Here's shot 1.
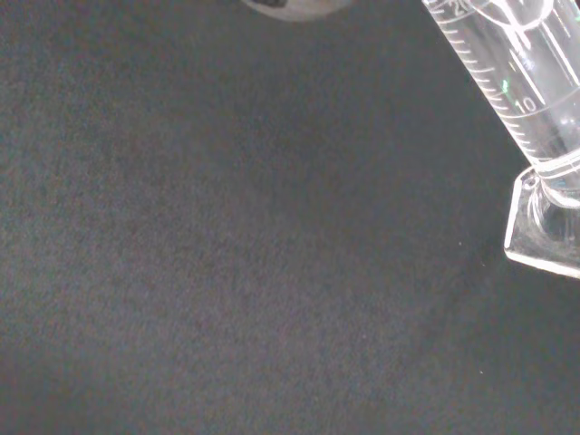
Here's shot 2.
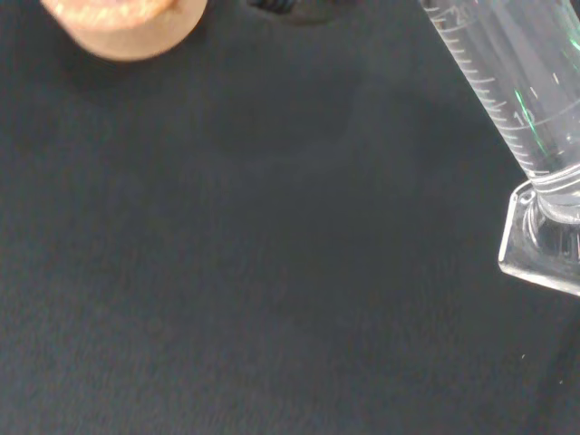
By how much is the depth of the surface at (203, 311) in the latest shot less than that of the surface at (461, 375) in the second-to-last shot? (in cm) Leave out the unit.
5.2
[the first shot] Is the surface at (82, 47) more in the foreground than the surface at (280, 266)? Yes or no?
yes
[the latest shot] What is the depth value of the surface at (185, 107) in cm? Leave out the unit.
27.8
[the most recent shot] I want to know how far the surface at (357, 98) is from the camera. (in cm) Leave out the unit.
27.3
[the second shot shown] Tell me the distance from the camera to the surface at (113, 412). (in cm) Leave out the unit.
24.9
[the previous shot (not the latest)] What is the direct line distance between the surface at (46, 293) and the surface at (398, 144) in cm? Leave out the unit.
18.3
